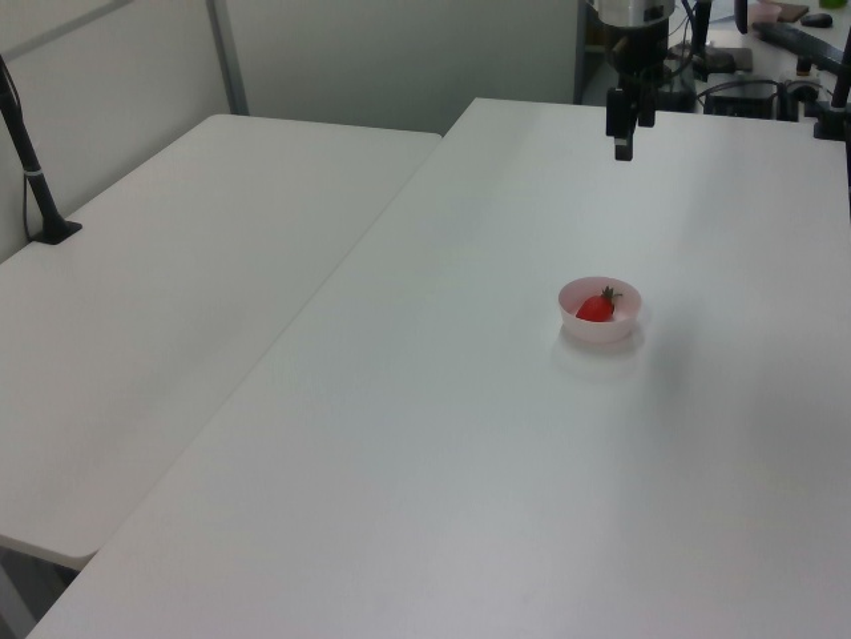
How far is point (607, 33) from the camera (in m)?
0.968
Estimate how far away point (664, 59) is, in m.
0.973
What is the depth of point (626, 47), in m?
0.955
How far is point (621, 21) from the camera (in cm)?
93.2
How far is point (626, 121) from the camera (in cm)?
97.8
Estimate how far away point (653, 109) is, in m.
1.075
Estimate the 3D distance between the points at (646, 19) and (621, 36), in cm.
3.7
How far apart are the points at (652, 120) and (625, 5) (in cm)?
20.4
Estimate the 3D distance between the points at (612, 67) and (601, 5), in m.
0.074
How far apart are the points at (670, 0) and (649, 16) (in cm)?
3.2
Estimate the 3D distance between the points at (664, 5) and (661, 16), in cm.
1.2
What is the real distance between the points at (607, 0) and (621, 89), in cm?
10.3
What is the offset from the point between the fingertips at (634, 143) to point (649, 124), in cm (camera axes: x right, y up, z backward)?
2.5, 3.0, -2.1
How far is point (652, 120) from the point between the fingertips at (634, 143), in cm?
4.6
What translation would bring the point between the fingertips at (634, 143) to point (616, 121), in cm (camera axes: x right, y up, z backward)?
-3.9, 1.3, 6.1
